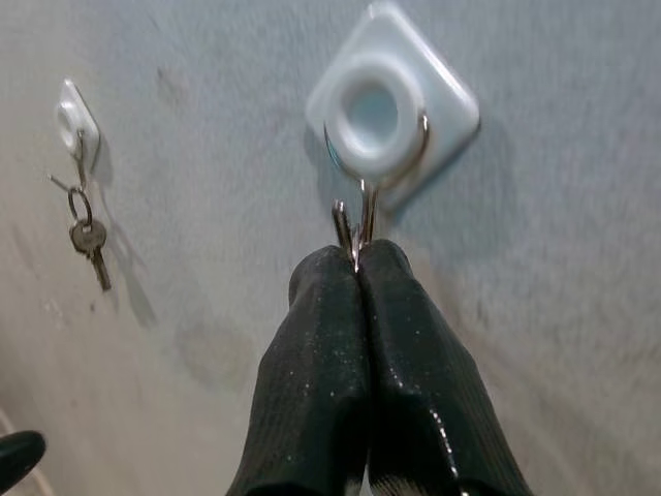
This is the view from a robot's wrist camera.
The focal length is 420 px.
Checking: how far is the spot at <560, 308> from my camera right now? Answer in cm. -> 9.5 centimetres.
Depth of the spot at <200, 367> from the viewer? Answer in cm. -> 20.9 centimetres.
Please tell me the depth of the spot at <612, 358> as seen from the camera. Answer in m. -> 0.091 metres.
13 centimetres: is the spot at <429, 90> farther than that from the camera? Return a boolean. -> False
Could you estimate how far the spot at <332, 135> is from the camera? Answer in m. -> 0.112 metres.
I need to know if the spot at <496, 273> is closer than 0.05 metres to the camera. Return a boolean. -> False
